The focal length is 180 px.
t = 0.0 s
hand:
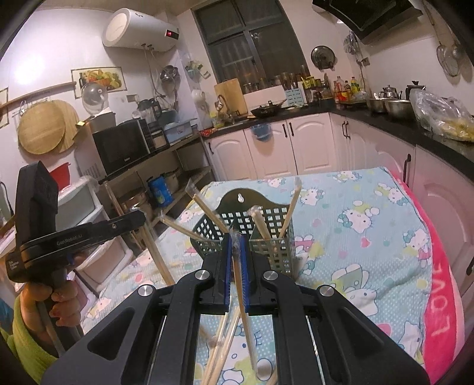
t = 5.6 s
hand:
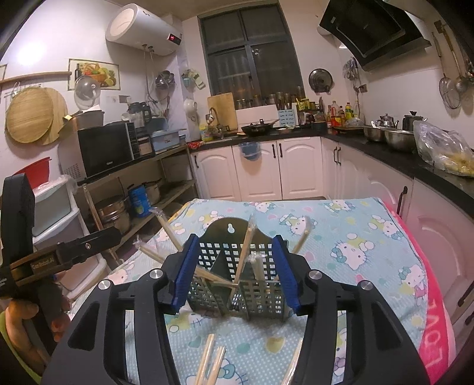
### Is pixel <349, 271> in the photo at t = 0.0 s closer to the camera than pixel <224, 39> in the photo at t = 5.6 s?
Yes

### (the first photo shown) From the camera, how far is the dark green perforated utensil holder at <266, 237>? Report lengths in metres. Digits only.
0.26

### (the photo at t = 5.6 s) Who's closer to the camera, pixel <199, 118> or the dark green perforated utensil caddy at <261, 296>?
dark green perforated utensil caddy at <261, 296>

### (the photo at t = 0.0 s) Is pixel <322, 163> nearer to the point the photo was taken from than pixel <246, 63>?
Yes

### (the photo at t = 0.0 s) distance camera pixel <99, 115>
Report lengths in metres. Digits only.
0.72

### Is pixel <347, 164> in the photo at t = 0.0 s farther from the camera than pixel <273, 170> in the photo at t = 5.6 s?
No

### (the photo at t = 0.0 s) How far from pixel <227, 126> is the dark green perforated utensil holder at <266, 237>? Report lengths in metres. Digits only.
1.97

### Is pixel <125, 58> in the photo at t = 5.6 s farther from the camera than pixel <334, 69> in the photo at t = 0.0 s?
No

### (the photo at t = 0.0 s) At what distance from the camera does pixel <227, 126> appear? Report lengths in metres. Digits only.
2.03

